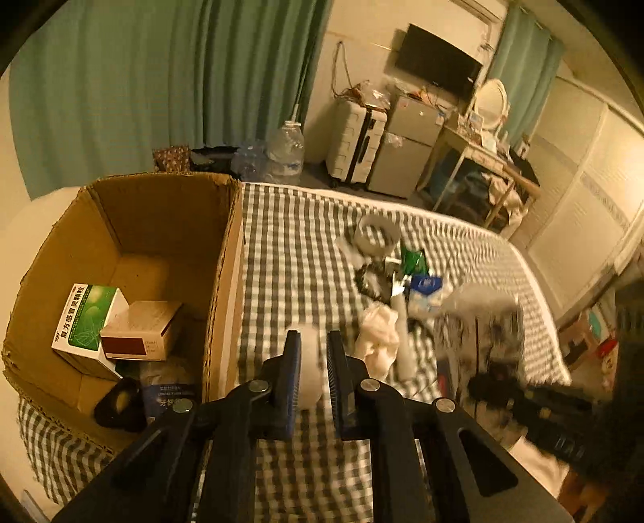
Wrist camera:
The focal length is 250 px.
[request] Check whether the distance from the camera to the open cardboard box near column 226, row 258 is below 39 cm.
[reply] Yes
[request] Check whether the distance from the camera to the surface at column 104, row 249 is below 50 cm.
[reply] Yes
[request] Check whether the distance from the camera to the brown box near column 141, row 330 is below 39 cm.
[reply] Yes
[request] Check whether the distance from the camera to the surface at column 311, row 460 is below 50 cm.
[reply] Yes
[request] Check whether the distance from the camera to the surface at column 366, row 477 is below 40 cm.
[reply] Yes
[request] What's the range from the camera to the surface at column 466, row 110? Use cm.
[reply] It's about 141 cm away.
